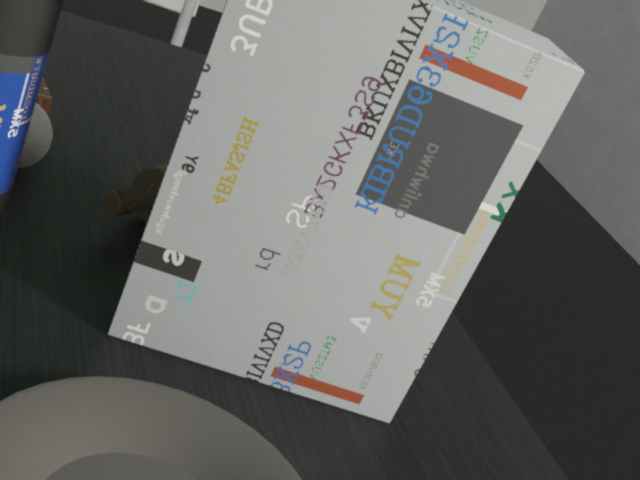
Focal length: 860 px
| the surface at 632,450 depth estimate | 2.45 metres |
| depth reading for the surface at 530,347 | 2.77 metres |
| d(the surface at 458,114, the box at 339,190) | 0.06 metres |
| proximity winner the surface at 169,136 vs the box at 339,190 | The box at 339,190 |
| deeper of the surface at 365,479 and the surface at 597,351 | The surface at 597,351 |
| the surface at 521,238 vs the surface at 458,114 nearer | The surface at 458,114 |
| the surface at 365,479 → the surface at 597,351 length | 2.72 metres |
